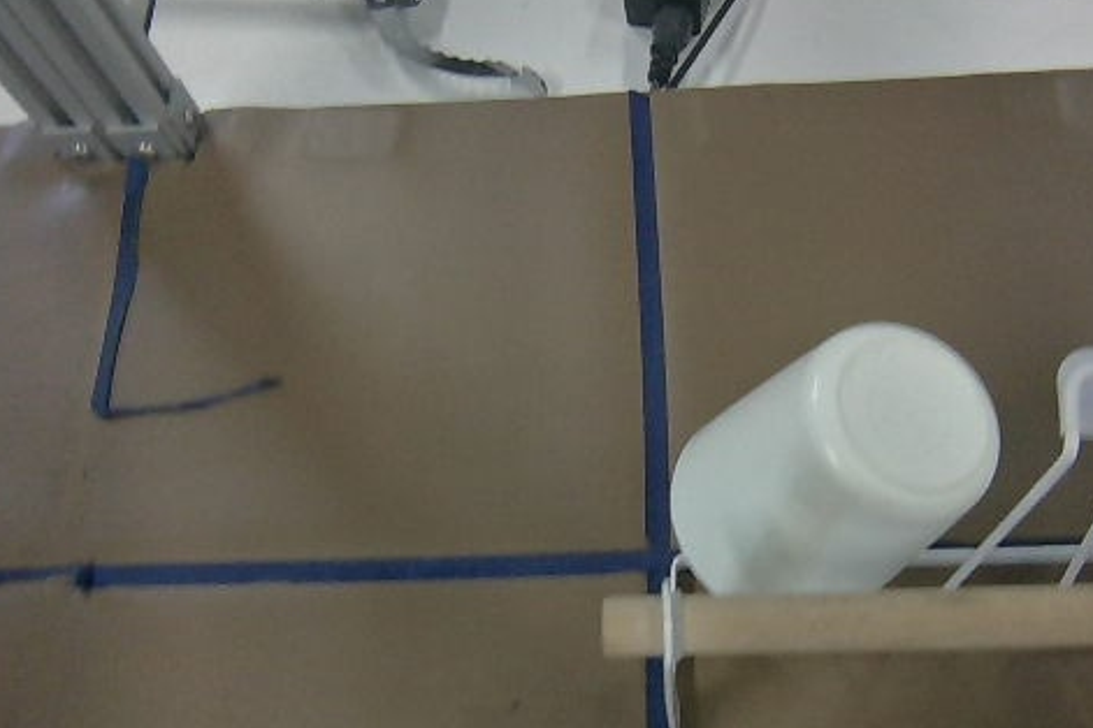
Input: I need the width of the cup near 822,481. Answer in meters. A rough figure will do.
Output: 0.06 m.
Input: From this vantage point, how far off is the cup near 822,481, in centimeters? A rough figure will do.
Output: 27 cm.
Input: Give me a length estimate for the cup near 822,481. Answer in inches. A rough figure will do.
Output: 4 in.
